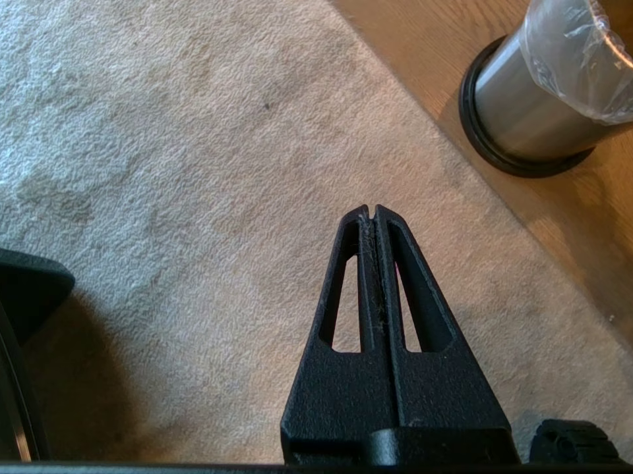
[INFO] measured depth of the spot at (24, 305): 0.568 metres
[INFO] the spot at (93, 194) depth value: 0.676 metres
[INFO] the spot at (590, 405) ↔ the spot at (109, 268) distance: 0.762 metres
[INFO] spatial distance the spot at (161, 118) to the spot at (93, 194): 0.156 metres
